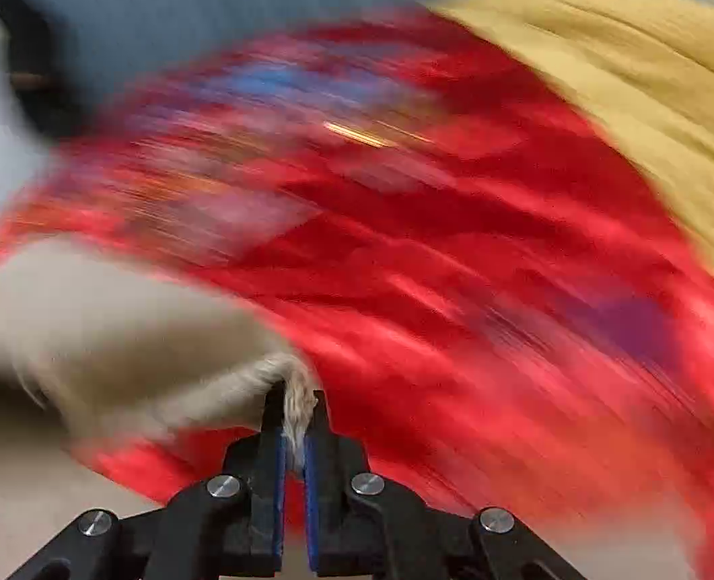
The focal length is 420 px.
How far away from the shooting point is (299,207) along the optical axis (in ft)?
1.368

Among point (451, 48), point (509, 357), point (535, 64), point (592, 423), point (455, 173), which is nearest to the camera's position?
point (592, 423)

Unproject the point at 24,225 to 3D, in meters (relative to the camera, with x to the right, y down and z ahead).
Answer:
(-0.669, -0.137, 0.631)

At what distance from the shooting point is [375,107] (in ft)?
1.851

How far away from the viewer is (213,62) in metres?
1.234

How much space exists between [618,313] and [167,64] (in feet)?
8.676

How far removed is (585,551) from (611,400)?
0.083 m

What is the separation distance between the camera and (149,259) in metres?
0.417

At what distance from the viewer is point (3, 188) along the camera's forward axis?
1734 mm

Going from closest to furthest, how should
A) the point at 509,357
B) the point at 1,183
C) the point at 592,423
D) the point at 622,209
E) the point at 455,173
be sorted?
the point at 592,423 < the point at 509,357 < the point at 622,209 < the point at 455,173 < the point at 1,183

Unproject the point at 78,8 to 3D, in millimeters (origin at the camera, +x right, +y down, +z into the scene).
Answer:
(-1648, -1809, 1681)

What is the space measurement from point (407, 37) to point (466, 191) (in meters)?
0.685

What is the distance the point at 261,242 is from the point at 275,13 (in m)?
2.110

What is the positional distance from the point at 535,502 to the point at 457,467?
0.046m

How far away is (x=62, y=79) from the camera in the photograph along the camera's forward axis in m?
1.843

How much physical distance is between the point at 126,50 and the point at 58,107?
0.564 meters

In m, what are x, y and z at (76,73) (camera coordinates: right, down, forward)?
(-1.781, -1.463, 1.970)

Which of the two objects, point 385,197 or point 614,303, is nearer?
point 614,303

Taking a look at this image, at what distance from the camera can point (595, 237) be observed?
27.8 cm

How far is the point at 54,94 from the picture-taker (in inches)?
71.02

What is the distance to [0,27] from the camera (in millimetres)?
1319

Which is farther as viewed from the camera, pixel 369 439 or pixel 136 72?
pixel 136 72

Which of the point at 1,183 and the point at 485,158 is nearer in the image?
the point at 485,158
